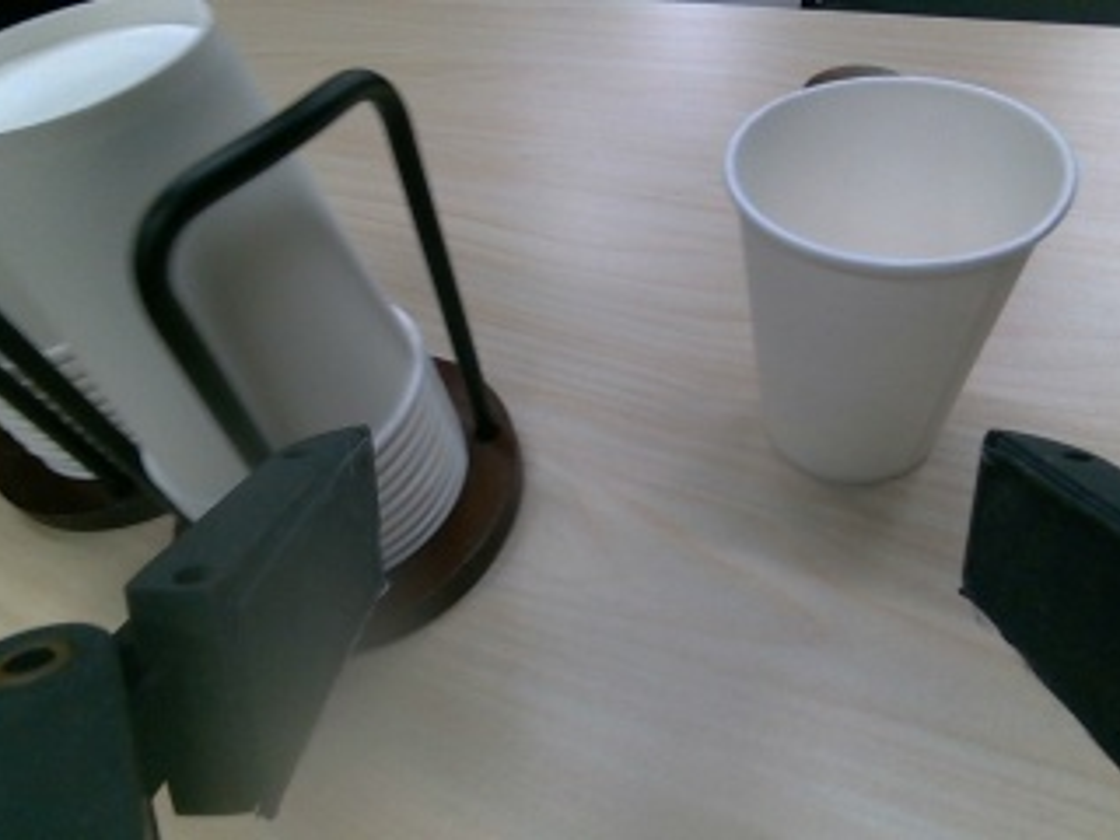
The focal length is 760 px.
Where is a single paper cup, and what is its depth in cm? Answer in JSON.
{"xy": [887, 278], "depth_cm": 15.3}
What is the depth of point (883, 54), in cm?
38.5
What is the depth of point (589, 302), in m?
0.290
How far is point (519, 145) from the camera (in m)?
0.372
